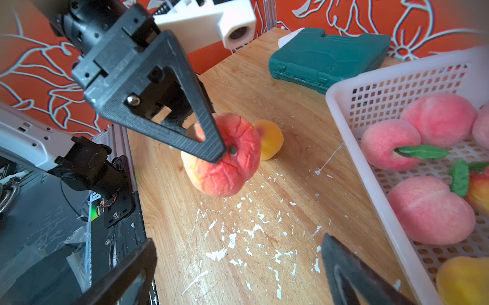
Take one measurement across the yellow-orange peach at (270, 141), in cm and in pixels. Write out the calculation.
Actual span ~ 6.7 cm
Edge pixels: (266, 120), (273, 156)
Span in pixels = sqrt((273 - 266)**2 + (156 - 120)**2) = 37 px
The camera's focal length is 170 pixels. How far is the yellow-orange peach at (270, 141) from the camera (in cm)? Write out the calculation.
Distance from the camera = focal length * actual span / span in pixels = 170 * 6.7 / 37 = 30.8 cm
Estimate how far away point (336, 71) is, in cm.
39.1
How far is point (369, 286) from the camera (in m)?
0.06
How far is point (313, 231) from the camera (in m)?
0.28
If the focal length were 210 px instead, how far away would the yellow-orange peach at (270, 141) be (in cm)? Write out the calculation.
Distance from the camera = focal length * actual span / span in pixels = 210 * 6.7 / 37 = 38.0 cm
